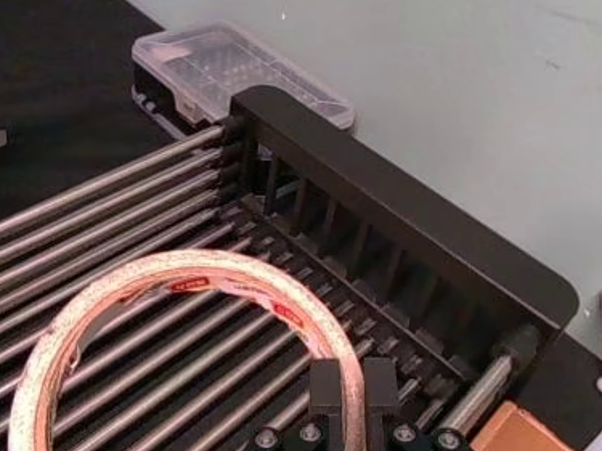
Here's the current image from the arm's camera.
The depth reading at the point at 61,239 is 32.2cm.
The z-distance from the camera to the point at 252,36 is 50.2cm.
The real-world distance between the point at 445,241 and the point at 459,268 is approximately 1.4cm.
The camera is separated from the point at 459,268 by 29.1cm.
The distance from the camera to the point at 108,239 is 34.6cm.
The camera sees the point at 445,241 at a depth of 29.5cm.
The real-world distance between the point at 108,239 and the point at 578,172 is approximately 26.0cm.
